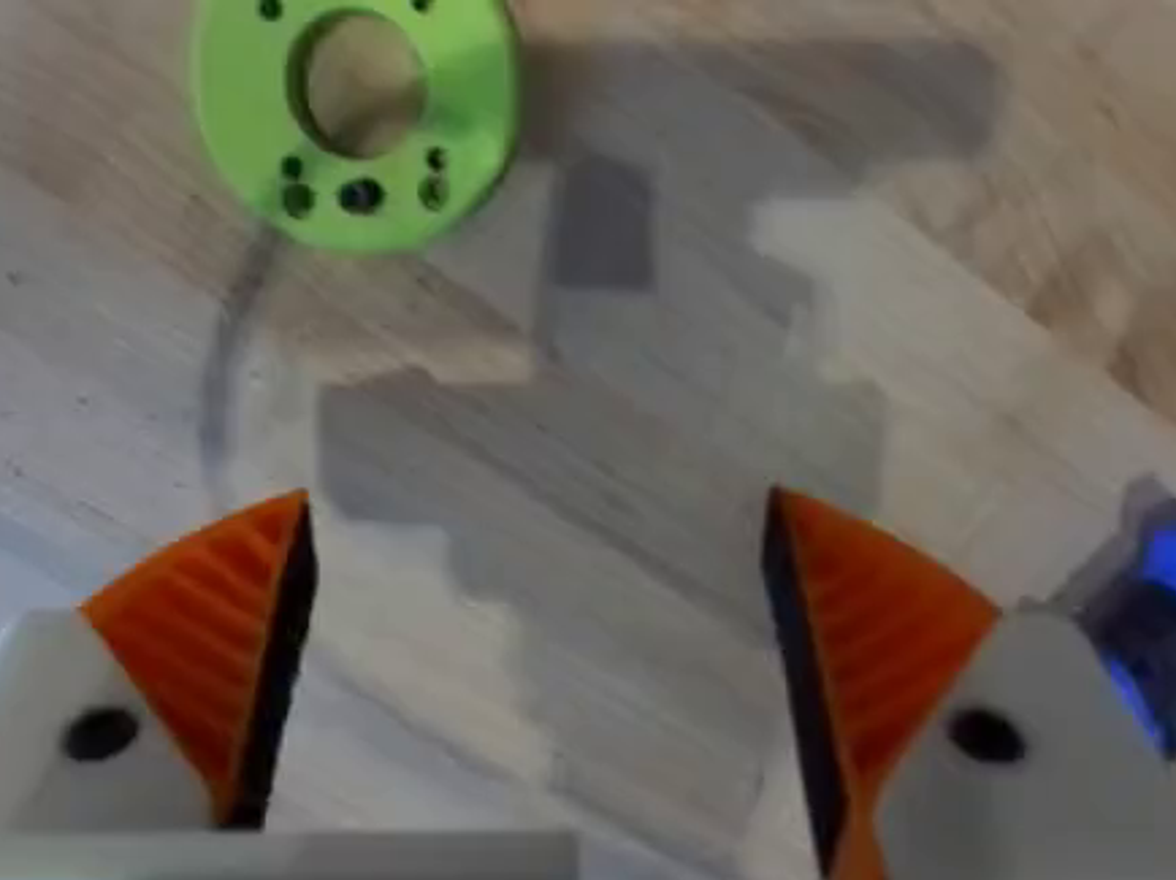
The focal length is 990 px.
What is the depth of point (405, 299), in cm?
30.4
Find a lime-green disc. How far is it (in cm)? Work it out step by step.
Pixel: (350, 204)
Endpoints: (199, 125), (516, 125)
Apparent size = 516 - 199 = 317 px
Physical size ≈ 8.6 cm
Depth = focal length × physical size / apparent size = 990 × 8.6 / 317 = 26.9 cm
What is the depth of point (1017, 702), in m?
0.154
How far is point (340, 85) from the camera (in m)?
0.282
